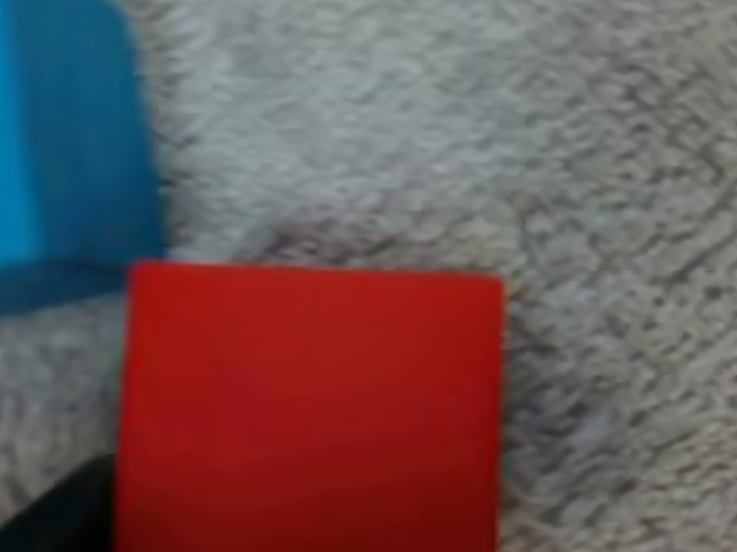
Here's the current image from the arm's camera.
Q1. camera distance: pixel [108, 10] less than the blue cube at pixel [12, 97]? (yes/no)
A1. no

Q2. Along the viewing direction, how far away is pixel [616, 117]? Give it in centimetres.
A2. It's roughly 13.8 centimetres from the lens.

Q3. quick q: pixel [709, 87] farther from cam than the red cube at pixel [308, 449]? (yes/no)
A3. yes

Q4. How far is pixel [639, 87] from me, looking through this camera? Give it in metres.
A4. 0.138 metres.

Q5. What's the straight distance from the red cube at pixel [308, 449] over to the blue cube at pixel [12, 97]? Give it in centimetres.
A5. ~4.6 centimetres

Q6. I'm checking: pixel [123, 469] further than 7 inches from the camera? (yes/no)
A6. no

